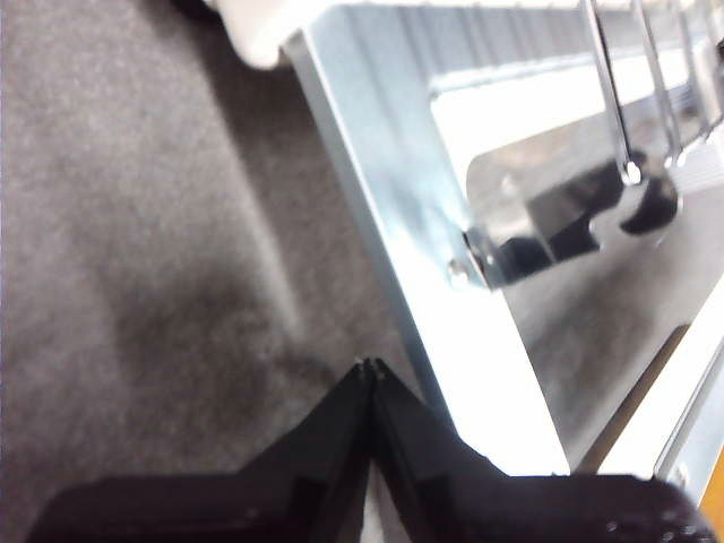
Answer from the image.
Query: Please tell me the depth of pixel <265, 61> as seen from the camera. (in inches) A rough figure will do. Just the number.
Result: 4
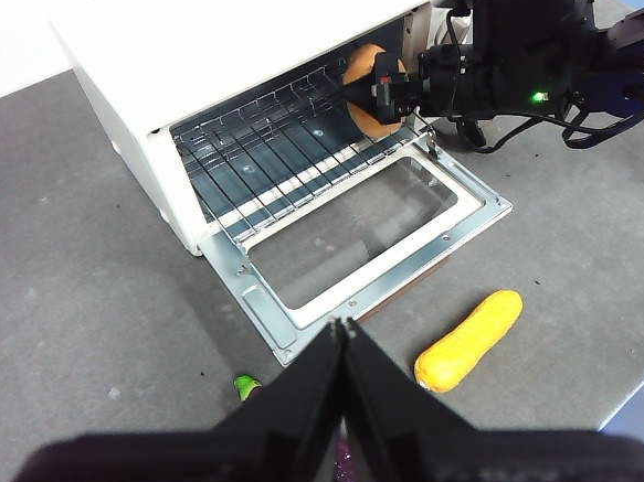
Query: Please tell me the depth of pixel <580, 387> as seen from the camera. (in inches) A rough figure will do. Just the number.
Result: 18
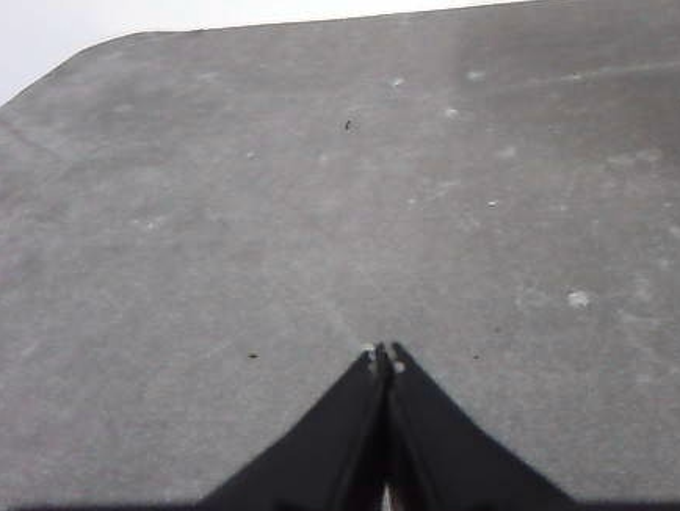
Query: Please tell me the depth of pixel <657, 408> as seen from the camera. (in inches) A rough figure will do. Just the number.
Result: 11
